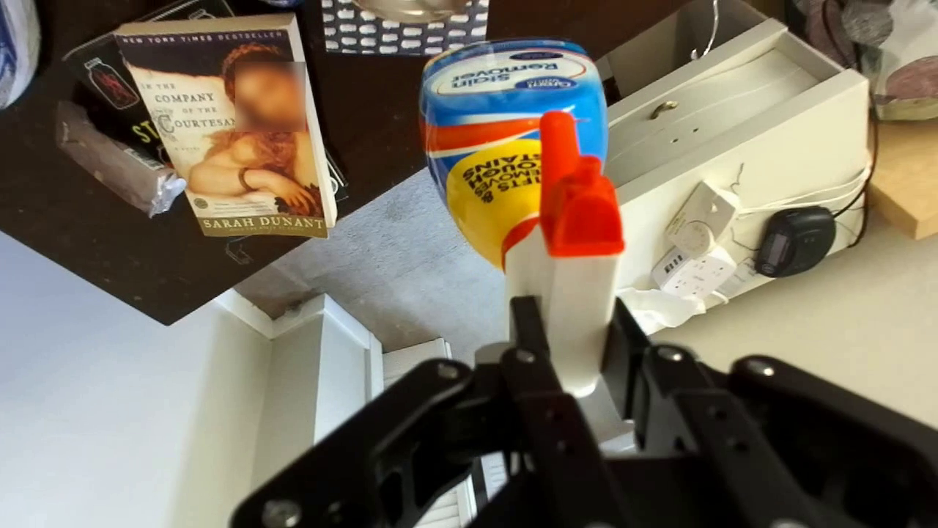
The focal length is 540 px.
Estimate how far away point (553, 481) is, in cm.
8.0
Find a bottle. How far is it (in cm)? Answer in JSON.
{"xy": [496, 83], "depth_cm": 26.3}
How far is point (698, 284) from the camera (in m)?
0.931
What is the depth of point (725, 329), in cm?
102.9
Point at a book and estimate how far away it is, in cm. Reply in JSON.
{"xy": [245, 151], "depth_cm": 48.6}
